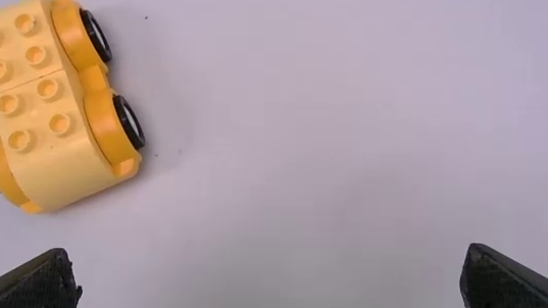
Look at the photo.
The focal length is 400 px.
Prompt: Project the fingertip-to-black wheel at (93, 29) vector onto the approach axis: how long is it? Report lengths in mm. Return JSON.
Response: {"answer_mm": 114}

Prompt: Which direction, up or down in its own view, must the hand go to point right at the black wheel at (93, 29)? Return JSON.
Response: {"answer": "up"}

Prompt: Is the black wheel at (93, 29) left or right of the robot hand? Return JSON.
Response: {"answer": "left"}

